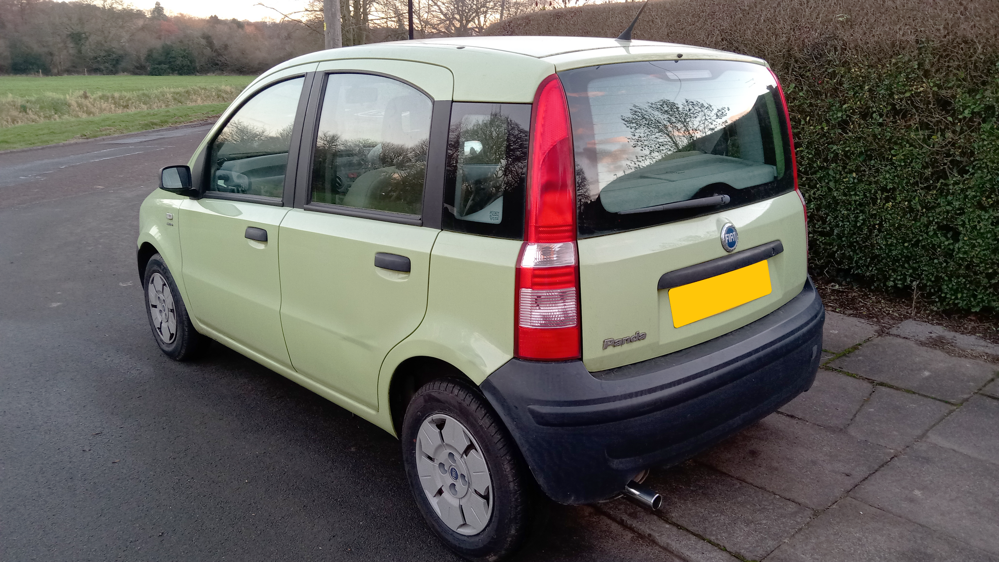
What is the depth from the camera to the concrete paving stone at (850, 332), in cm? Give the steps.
Edges: (823, 328), (878, 328)
Real span across the line of sight ≈ 35.8 cm
Span in pixels = 878 - 823 = 55 px
Focal length ≈ 710 px
Depth = focal length · real span / span in pixels = 710 · 35.8 / 55 = 462.1 cm
